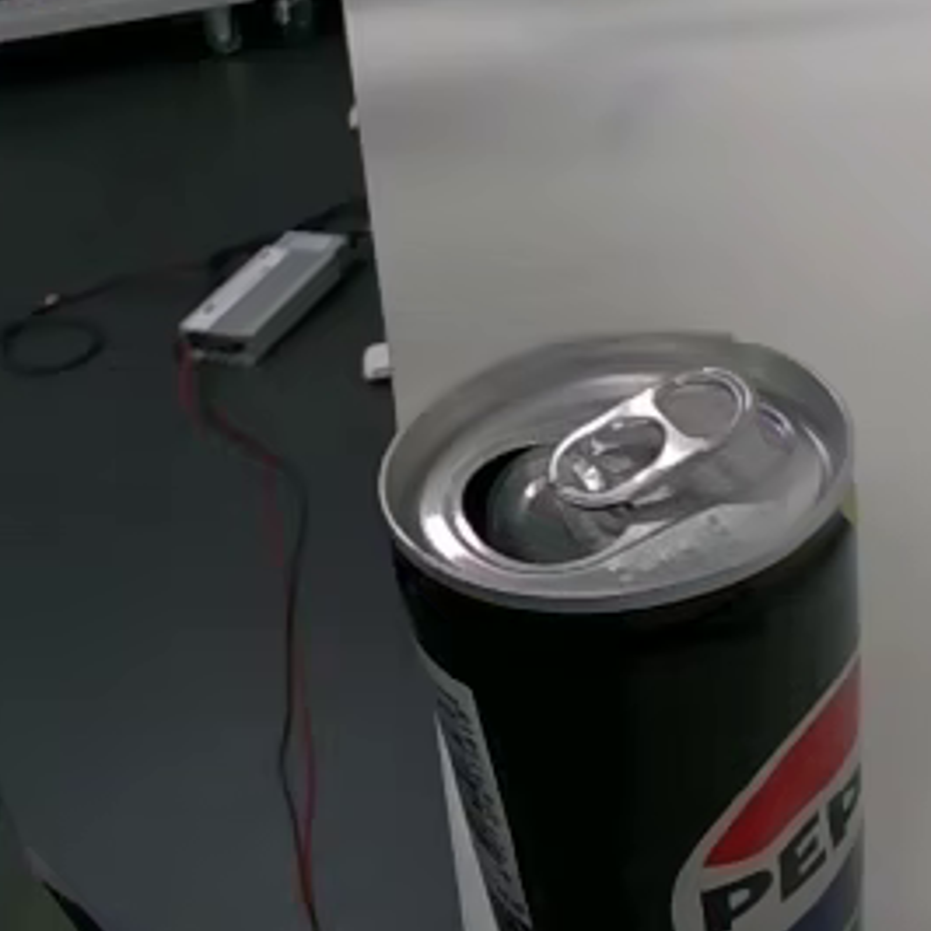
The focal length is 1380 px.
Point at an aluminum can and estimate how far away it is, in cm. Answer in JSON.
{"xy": [652, 740], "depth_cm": 14.3}
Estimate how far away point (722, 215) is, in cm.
44.0
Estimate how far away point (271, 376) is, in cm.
210.3
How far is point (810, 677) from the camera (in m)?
0.15
